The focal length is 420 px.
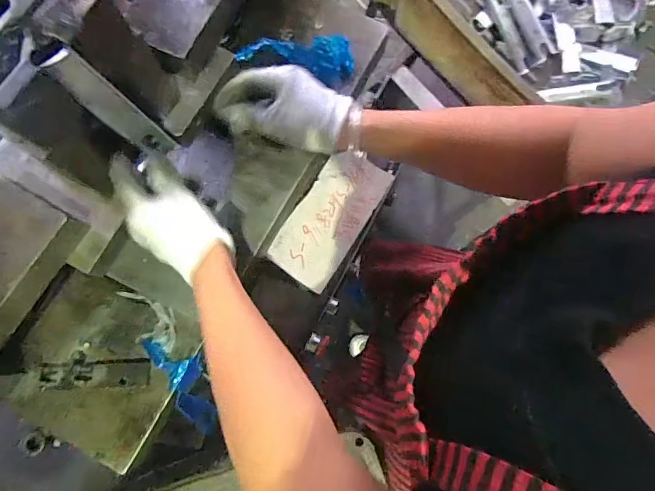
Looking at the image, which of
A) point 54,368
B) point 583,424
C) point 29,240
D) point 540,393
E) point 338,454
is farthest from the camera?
point 54,368

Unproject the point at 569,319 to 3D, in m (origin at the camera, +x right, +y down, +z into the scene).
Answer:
(0.110, 0.034, 0.190)

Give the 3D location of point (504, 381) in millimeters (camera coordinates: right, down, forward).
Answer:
(82, 63, 196)

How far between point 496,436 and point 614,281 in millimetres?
85

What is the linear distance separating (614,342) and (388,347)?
301mm

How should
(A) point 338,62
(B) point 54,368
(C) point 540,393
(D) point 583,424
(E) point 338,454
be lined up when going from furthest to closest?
(A) point 338,62 → (B) point 54,368 → (E) point 338,454 → (C) point 540,393 → (D) point 583,424

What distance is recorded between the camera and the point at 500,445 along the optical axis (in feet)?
0.573

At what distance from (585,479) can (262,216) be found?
40.6 centimetres

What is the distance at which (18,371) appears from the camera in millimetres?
449

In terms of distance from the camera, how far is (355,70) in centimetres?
52.9

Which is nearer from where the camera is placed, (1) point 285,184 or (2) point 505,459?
(2) point 505,459

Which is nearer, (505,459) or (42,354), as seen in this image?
(505,459)

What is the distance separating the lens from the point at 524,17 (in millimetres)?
718

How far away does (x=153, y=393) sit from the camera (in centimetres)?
44.5

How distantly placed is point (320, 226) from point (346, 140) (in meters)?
0.224

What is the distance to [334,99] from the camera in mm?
382

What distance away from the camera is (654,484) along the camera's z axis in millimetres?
129

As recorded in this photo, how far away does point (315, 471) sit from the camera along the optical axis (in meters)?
0.255

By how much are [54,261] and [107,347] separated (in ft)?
0.356

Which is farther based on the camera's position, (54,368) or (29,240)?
(54,368)

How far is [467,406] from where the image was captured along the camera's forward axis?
0.206 metres

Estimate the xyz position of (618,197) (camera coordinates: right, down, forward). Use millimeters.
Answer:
(149, -25, 215)

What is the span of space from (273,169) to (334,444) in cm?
32.4
